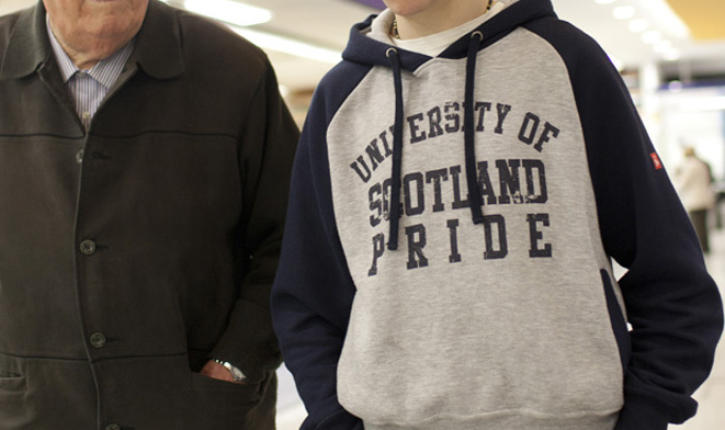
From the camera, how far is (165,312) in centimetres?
155

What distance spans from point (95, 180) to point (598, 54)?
0.73 meters

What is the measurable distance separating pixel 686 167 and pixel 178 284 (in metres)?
13.0

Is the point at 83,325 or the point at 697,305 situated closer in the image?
the point at 697,305

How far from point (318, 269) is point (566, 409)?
1.24ft

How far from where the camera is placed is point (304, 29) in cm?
1652

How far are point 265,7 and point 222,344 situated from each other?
524 inches

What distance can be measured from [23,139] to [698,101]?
22683 mm

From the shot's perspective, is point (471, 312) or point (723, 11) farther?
point (723, 11)

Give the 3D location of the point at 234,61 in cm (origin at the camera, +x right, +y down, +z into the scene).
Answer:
(-20, -24, 168)

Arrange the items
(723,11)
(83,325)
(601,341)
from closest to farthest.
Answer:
(601,341)
(83,325)
(723,11)

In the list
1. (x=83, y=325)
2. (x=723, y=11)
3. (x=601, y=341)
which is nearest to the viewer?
(x=601, y=341)

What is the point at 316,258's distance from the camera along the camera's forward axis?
1.41 metres

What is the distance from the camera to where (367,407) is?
4.24ft

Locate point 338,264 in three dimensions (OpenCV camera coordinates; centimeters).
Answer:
(-3, 7, 140)

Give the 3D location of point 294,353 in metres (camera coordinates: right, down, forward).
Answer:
(-0.09, 0.18, 1.40)

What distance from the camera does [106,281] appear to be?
1.54 meters

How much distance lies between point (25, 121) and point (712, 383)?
17.3ft

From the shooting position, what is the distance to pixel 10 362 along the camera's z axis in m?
1.59

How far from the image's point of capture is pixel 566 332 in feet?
4.04

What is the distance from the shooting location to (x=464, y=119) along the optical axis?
1296 mm

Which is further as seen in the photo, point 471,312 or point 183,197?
point 183,197

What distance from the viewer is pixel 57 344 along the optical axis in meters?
1.56
